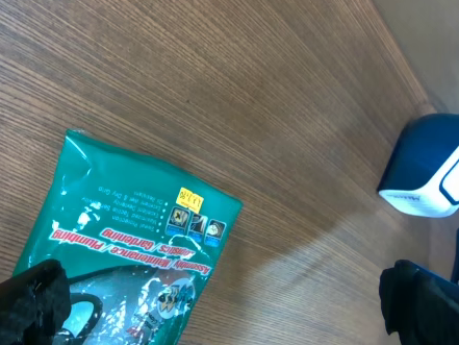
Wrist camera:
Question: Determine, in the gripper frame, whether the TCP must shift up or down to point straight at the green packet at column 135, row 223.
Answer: Down

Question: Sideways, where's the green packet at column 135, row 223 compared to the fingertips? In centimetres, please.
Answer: Left: 6.1 centimetres

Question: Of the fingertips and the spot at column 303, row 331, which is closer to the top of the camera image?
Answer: The fingertips

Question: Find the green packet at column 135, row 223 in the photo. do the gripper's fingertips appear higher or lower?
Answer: Lower

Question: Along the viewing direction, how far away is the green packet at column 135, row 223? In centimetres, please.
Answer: Approximately 21.9 centimetres

